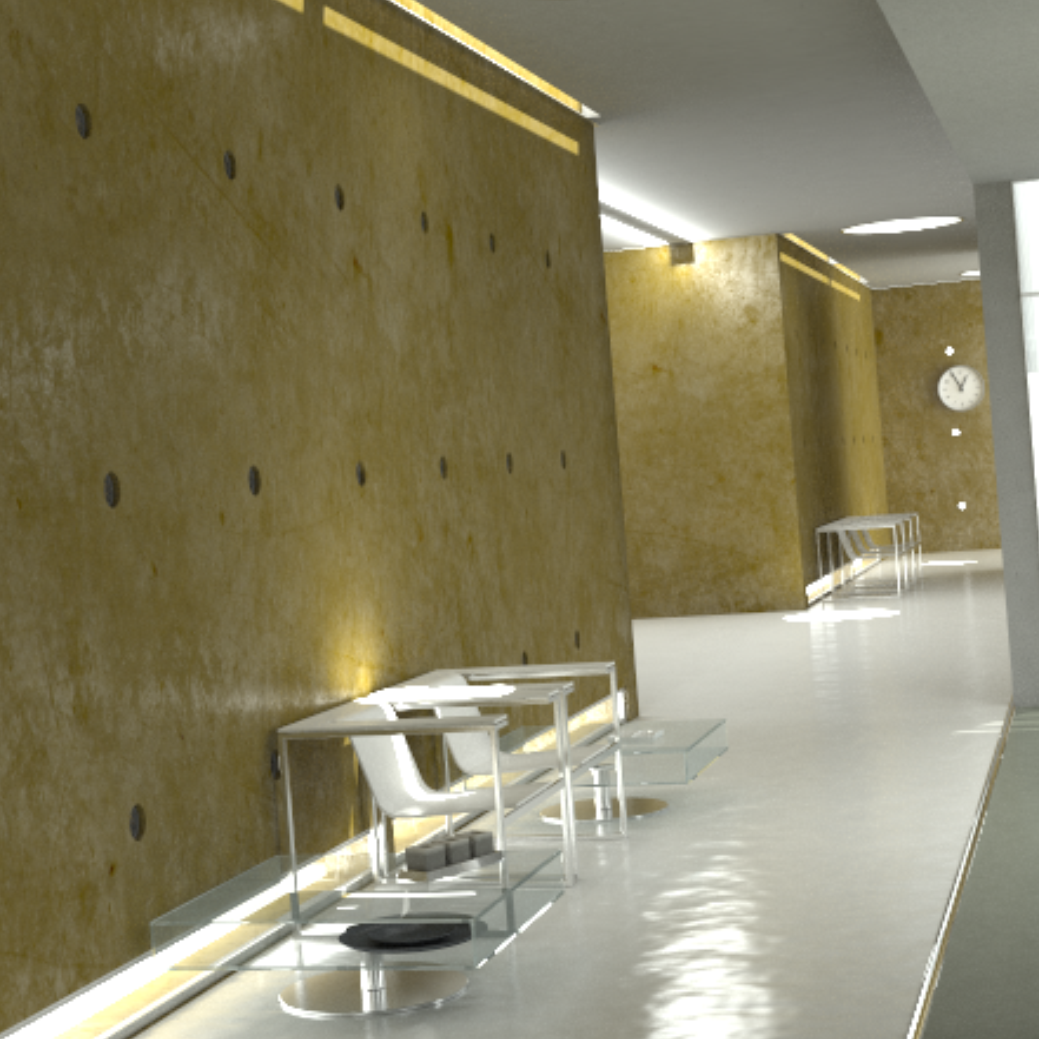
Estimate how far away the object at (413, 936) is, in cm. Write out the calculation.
Edge pixels: (338, 937), (471, 935)
True span ≈ 35.8 cm
Apparent span = √((471 - 338)² + (937 - 935)²) = 133 px
Focal length ≈ 2090 px
Depth = focal length × true span / apparent span = 2090 × 35.8 / 133 = 562.6 cm
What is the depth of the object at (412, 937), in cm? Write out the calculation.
Edge pixels: (356, 935), (468, 935)
True span ≈ 29.9 cm
Apparent span = 468 - 356 = 112 px
Depth = focal length × true span / apparent span = 2090 × 29.9 / 112 = 558.0 cm
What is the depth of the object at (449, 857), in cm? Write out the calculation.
Edge pixels: (403, 860), (497, 846)
True span ≈ 27.0 cm
Apparent span = √((497 - 403)² + (860 - 846)²) = 95 px
Depth = focal length × true span / apparent span = 2090 × 27.0 / 95 = 594.0 cm
